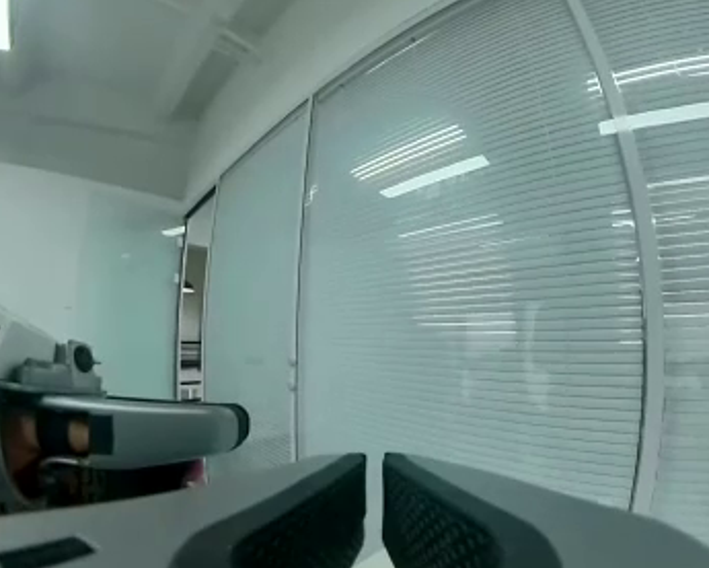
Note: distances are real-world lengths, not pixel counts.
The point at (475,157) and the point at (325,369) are 2.5 ft apart.
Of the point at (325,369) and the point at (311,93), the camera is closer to the point at (325,369).
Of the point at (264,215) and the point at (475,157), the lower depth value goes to the point at (475,157).
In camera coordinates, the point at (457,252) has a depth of 2.4 ft.
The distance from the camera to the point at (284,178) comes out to 4.4 ft.
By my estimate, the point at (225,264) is 5.5 ft from the camera.
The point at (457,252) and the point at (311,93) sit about 3.4 ft from each other.
